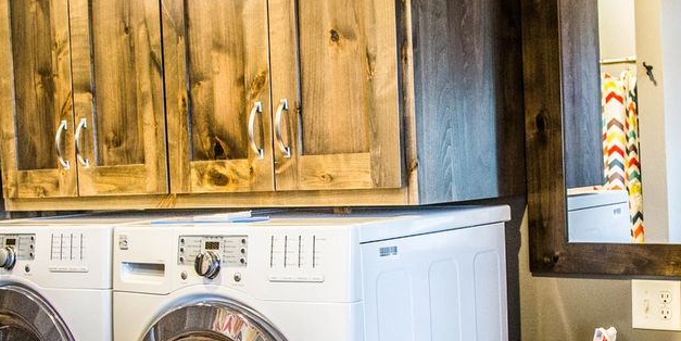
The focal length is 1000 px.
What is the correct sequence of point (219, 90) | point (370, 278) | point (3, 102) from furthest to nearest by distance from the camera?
point (3, 102) > point (219, 90) > point (370, 278)

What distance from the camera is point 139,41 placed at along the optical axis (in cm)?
243

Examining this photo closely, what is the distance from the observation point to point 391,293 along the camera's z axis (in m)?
1.90

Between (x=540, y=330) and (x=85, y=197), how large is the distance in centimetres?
121

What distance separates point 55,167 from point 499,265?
1.20 m

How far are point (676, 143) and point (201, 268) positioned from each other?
1078 mm

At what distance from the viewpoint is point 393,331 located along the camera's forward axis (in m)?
1.90

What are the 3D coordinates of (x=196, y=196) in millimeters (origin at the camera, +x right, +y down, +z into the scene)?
(-344, 61, 2374)

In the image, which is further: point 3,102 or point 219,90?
point 3,102

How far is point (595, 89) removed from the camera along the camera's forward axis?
2342mm

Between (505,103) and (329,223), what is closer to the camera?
(329,223)

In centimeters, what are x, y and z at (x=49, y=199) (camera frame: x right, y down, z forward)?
(-79, 8, 271)

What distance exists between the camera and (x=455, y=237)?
2136 mm

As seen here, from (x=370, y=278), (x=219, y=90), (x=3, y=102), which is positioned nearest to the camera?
(x=370, y=278)

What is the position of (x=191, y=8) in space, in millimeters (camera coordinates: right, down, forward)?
(-345, -375, 2326)

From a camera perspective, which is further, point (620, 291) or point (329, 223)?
point (620, 291)

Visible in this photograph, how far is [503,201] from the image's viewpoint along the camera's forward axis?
2.42m

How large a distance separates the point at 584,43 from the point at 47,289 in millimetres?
1365

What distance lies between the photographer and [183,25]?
2.34 m

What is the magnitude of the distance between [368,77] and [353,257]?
0.41 metres

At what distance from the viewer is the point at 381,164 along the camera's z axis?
79.4 inches

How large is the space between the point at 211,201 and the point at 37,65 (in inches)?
27.6

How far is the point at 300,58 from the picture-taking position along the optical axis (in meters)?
2.14
